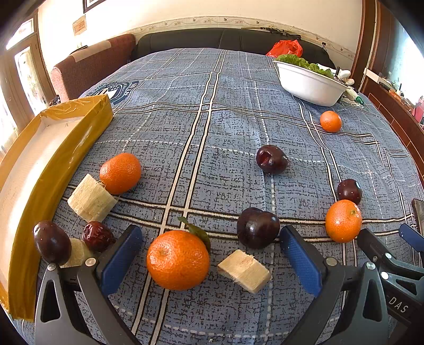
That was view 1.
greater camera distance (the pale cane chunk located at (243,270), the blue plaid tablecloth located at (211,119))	the blue plaid tablecloth
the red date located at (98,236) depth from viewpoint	3.2 inches
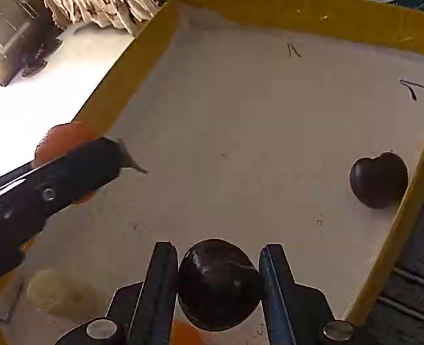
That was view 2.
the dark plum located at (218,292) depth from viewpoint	4.1 inches
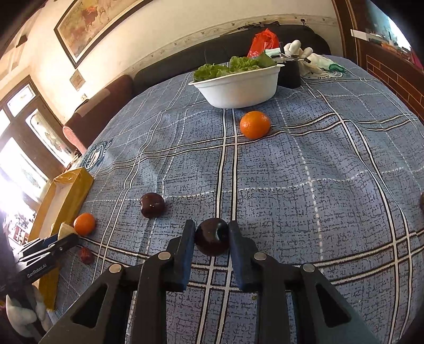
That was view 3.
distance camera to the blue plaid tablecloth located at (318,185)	4.6 inches
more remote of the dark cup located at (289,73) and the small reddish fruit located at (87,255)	the dark cup
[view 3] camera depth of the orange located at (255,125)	6.5 inches
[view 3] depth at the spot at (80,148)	42.8 inches
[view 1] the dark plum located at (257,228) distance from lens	3.6 inches
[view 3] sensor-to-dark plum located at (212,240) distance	4.2 inches
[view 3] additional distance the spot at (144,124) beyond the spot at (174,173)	6.0 inches
